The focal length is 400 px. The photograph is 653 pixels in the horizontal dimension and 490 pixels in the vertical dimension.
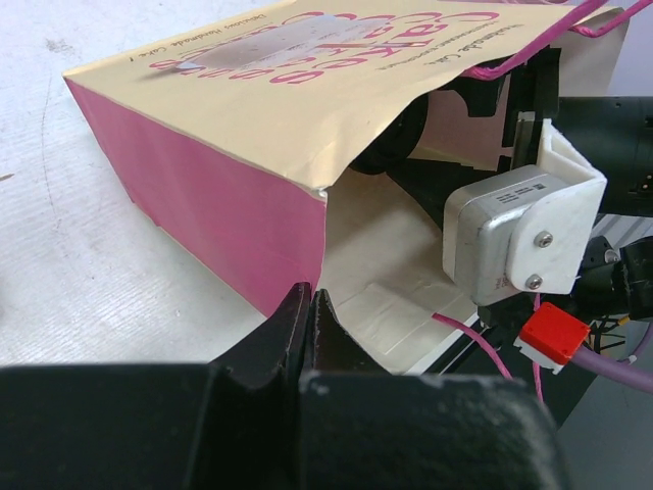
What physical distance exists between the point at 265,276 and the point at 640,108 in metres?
0.182

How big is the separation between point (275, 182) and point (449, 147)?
0.699ft

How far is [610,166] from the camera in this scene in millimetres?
177

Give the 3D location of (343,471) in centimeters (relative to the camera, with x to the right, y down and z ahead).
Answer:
(0.1, 1.6, 2.8)

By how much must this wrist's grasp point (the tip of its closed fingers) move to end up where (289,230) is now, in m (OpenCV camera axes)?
(-0.006, -0.023, -0.025)

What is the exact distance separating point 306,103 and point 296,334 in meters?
0.077

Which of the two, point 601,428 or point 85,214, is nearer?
point 85,214

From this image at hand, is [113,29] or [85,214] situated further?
[113,29]

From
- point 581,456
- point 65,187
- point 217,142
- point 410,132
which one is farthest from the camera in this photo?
point 581,456

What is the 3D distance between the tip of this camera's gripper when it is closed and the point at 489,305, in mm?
71

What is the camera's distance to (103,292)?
31.7 centimetres

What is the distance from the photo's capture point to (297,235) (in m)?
0.122

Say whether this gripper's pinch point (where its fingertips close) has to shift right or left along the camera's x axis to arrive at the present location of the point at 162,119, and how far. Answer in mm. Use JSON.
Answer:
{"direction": "left", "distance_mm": 59}

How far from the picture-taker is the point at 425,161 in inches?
11.64

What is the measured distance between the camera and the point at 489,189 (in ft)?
0.476

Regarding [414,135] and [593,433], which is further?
[593,433]

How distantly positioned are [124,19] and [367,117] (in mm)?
383

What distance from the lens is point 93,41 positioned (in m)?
0.363

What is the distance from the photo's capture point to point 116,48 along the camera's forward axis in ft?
1.211

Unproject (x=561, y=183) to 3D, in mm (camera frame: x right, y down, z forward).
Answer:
(81, -23, 136)

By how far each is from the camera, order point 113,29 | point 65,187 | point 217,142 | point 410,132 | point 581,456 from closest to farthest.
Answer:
point 217,142, point 410,132, point 65,187, point 113,29, point 581,456

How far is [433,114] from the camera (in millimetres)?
288

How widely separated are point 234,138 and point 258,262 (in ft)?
0.177

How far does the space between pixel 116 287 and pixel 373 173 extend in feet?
0.734

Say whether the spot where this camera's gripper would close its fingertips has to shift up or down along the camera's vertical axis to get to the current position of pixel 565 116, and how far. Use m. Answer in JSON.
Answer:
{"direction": "up", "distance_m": 0.078}

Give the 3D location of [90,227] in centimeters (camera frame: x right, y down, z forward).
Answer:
(-19.1, -1.8, 32.5)

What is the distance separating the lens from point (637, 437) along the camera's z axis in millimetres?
489
